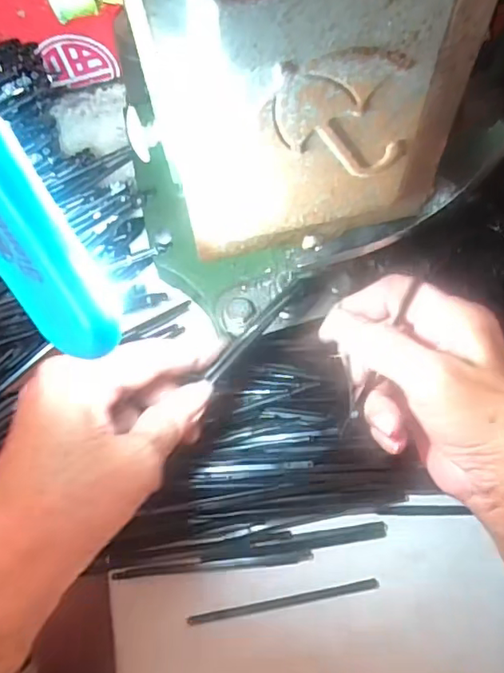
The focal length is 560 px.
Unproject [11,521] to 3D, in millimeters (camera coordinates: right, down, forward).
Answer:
(-84, 65, 198)

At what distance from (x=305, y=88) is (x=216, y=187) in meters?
0.04

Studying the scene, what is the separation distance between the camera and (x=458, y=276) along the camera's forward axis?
350mm

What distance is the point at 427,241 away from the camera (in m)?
0.36

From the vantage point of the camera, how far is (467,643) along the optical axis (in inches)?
11.18

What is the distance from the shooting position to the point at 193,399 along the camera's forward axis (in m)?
0.27

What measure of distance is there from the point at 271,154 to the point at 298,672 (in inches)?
9.93

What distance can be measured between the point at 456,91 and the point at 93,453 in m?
0.18

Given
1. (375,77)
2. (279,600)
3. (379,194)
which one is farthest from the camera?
(279,600)

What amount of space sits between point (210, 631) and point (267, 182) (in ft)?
0.77

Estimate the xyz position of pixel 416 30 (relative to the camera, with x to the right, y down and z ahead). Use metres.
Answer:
(0.041, -0.076, 0.139)

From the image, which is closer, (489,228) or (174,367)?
(174,367)

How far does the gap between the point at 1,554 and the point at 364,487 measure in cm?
19.1

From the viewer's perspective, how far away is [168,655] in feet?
0.95

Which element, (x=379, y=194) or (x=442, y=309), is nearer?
(x=379, y=194)

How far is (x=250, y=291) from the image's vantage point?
1.118ft

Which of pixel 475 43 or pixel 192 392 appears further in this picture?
pixel 192 392

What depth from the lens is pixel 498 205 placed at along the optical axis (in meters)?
0.35

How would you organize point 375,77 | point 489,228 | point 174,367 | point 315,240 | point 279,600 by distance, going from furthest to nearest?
point 489,228, point 279,600, point 174,367, point 315,240, point 375,77

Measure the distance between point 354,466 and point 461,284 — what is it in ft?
0.43

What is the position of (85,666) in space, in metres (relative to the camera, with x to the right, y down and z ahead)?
(-0.084, 0.166, 0.285)

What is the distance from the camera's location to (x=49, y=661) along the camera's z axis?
0.924ft

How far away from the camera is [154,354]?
10.79 inches
